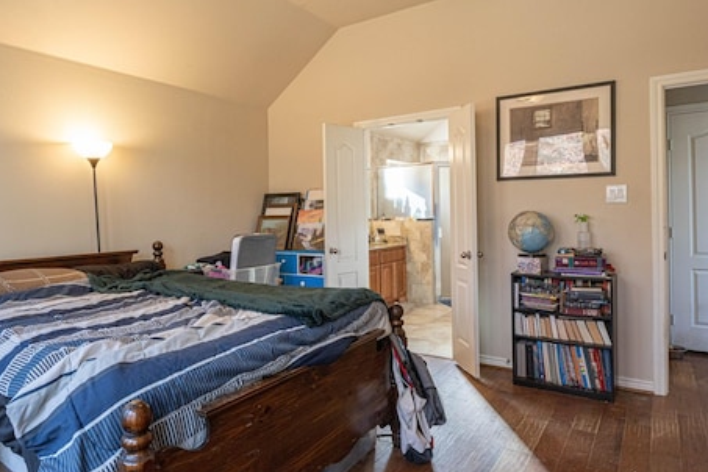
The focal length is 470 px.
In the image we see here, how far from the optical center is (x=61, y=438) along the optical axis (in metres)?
1.34

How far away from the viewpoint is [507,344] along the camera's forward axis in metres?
3.89

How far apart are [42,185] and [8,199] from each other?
0.79ft

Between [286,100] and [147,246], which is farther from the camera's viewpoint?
[286,100]

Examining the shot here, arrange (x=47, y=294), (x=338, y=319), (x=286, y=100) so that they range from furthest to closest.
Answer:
(x=286, y=100) → (x=47, y=294) → (x=338, y=319)

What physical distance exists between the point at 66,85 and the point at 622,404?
4493mm

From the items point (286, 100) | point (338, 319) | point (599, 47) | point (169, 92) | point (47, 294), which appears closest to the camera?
point (338, 319)

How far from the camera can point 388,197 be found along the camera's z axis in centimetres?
689

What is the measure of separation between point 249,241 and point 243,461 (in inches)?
88.6

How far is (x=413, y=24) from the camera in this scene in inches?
162

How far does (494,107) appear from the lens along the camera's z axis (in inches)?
150

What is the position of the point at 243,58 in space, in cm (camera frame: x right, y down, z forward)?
(-103, -164, 425)

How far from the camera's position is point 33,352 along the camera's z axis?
167 cm

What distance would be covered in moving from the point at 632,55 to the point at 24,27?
13.4ft

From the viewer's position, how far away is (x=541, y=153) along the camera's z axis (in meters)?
3.65

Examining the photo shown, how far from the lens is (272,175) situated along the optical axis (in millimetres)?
5116

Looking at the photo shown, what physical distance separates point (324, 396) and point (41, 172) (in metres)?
2.63

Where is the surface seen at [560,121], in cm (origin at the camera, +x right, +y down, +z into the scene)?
(154, -87, 355)

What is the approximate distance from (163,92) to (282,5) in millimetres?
1287

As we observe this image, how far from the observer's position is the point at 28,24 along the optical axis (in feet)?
9.60

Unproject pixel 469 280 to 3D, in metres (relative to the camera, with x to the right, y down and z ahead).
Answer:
(0.89, 0.34, 3.69)

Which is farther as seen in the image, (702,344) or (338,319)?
(702,344)

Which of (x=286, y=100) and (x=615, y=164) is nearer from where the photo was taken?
(x=615, y=164)
